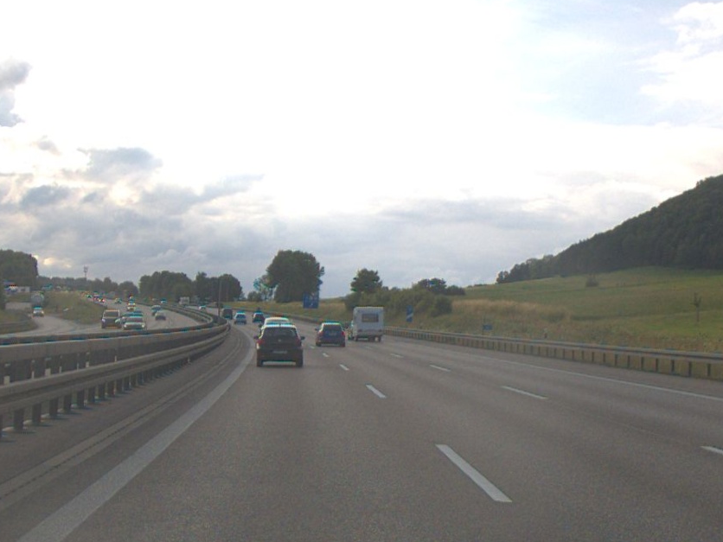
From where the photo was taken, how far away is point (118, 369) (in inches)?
1007

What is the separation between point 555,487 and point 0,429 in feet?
23.8

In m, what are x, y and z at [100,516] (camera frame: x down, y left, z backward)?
(1.94, 2.16, -11.52)

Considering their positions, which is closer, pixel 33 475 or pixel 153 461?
pixel 33 475

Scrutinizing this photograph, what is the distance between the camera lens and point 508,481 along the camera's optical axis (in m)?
14.7

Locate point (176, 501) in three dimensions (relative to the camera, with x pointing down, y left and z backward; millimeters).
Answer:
(1993, 1673, -12555)

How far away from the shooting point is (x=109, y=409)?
84.7 feet

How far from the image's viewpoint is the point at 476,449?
18440 mm

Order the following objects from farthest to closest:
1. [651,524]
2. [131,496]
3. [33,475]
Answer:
[33,475]
[131,496]
[651,524]

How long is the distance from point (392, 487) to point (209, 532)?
11.6ft

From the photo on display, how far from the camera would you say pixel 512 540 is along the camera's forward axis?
1045 centimetres

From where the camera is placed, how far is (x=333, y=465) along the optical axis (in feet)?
53.0

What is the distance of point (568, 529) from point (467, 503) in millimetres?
1787

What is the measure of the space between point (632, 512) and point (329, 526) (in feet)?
9.51

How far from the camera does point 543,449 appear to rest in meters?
18.7

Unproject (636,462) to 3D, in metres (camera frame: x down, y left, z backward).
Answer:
(2.22, -3.36, -17.01)

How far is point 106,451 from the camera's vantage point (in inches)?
693

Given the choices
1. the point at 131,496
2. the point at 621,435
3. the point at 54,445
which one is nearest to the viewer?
the point at 131,496

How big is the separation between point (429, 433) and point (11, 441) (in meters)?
6.47

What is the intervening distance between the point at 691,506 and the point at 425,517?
2610 millimetres

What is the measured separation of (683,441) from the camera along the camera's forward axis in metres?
20.0

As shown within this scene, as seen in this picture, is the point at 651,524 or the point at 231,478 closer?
the point at 651,524

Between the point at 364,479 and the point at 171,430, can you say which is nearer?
the point at 364,479
